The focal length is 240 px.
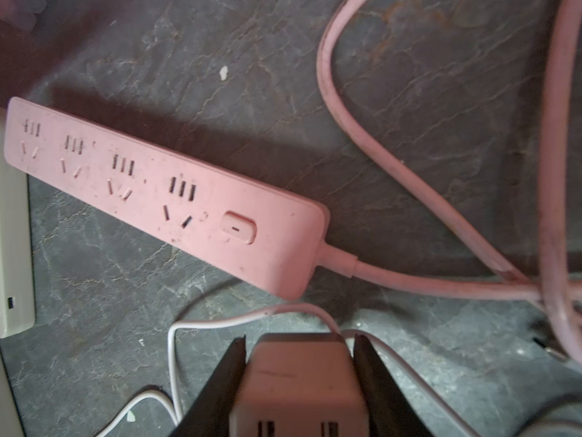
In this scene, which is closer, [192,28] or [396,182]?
[396,182]

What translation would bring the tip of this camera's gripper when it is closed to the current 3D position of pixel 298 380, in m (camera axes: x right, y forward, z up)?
(0.001, -0.020, 0.003)

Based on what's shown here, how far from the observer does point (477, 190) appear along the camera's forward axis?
109 mm

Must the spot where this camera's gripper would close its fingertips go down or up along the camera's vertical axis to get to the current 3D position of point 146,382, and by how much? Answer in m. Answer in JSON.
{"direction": "down", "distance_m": 0.063}

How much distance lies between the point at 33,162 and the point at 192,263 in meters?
0.12

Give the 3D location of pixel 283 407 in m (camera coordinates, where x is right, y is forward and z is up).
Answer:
(-0.002, 0.068, -0.048)

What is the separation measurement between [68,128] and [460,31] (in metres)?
0.22

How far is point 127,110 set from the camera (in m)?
0.17

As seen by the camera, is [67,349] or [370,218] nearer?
[370,218]

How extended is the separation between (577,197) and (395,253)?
0.07 meters

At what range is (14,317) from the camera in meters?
0.21

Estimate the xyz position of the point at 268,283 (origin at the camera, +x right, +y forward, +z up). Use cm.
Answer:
(-1.0, 11.6, -2.9)

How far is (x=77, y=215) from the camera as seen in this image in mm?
195

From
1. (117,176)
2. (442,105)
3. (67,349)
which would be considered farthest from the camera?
(67,349)

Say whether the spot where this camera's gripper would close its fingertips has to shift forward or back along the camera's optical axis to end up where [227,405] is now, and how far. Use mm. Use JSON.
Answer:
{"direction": "back", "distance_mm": 24}

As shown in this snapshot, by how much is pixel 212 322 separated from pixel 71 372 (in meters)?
0.15

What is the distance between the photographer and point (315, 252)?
0.11 m

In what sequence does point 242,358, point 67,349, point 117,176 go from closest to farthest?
point 242,358 < point 117,176 < point 67,349

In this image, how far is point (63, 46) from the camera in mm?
187

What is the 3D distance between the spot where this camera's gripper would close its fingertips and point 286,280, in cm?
2.9

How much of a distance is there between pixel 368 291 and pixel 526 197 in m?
0.08

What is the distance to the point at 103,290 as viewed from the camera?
7.50 inches

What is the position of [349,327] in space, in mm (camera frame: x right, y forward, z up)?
(32, 132, -55)

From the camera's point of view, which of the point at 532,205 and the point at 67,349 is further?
the point at 67,349

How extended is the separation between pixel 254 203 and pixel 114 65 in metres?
0.15

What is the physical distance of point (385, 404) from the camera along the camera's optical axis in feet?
0.21

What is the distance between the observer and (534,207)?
0.337ft
